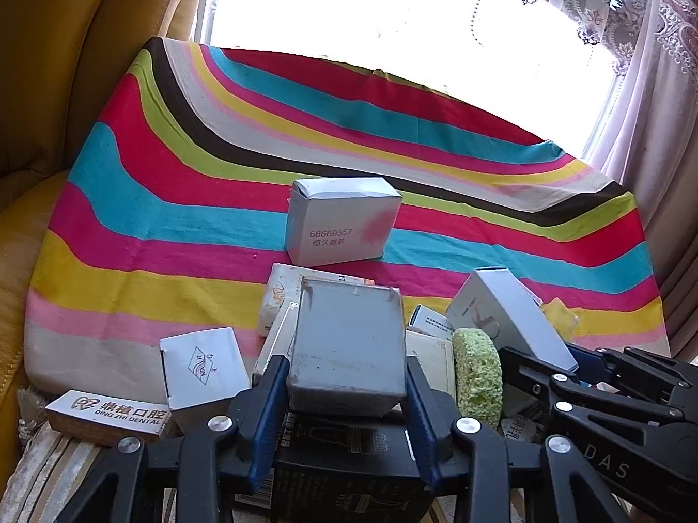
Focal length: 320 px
How far back from the lens is the rainbow-striped cloth at pixel x=165, y=238? -> roughly 24.8 cm
width of the squat grey box at pixel x=349, y=346? -> roughly 3.8 cm
Depth-wise, which is further back, the black box at pixel x=346, y=472 or the green round sponge at pixel x=478, y=369? -> the green round sponge
Report the depth value at the squat grey box at pixel x=349, y=346. -> roughly 10.6 cm
